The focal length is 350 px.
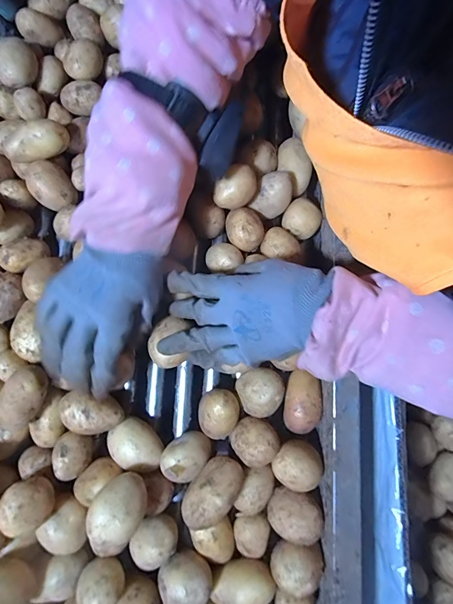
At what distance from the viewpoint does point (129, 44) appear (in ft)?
0.834

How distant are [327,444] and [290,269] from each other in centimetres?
17.7

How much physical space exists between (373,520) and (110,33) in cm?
62.9

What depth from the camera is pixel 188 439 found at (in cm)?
36.0

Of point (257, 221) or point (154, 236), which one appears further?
point (257, 221)

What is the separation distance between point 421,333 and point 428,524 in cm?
46.5

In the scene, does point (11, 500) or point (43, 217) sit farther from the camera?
point (43, 217)

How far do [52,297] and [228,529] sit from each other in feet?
0.902

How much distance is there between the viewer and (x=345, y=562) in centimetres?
33.3

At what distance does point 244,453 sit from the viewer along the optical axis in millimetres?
347

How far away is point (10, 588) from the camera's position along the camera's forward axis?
32.2cm

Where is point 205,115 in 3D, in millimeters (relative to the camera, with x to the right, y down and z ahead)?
(-19, -168, 299)

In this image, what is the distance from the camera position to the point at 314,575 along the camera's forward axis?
0.335 metres

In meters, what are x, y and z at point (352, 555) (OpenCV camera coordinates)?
(0.112, 0.220, 0.337)

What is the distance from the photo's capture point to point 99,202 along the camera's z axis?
0.961ft

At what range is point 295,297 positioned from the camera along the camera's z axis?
281 mm

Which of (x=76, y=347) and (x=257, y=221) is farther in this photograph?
(x=257, y=221)

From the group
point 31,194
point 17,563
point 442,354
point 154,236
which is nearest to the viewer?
point 442,354

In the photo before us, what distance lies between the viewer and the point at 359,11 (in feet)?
0.548

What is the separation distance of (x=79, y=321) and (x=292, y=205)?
24.5 cm

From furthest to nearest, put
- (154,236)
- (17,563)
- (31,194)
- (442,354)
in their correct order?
(31,194) → (17,563) → (154,236) → (442,354)

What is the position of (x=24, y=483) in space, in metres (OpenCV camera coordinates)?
(-0.181, 0.160, 0.334)

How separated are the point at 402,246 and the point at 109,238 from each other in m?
0.218
